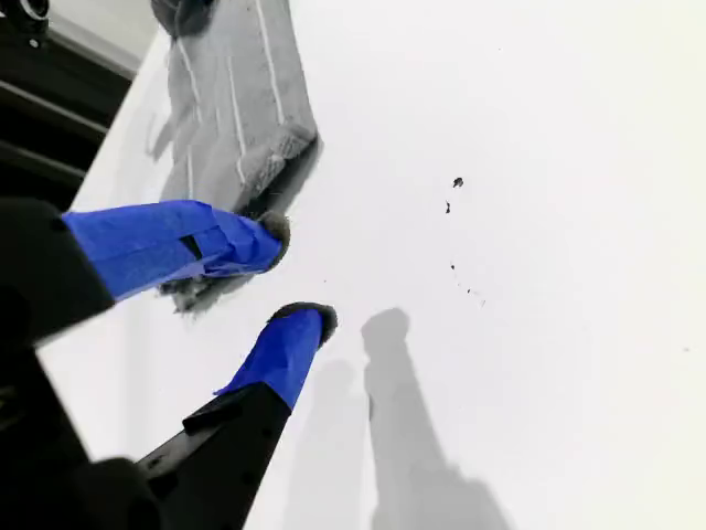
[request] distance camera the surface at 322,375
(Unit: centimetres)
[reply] 18.4cm, roughly.
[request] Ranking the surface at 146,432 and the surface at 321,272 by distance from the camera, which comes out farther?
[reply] The surface at 146,432, it's more distant.
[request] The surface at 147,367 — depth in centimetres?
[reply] 31.2cm from the camera.
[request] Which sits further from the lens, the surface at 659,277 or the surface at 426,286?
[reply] The surface at 426,286 sits farther back.
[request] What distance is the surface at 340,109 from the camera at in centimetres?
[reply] The depth is 23.7cm.
